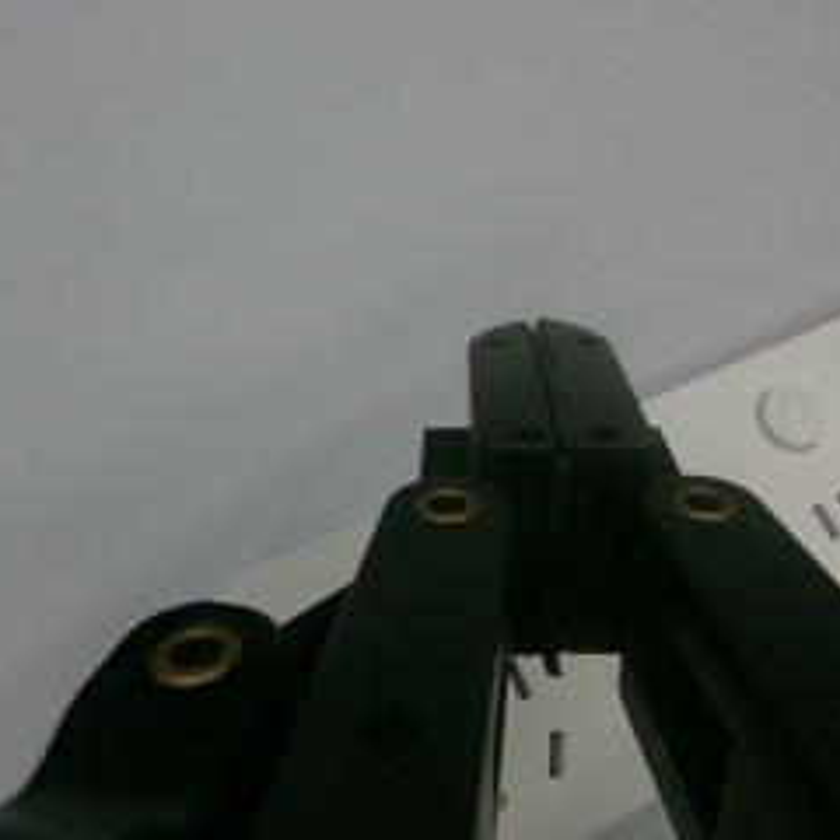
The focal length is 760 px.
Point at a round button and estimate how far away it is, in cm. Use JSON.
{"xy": [792, 411], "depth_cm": 16.7}
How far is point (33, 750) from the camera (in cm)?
15.7
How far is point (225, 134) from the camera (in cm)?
23.0
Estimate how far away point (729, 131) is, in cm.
24.5
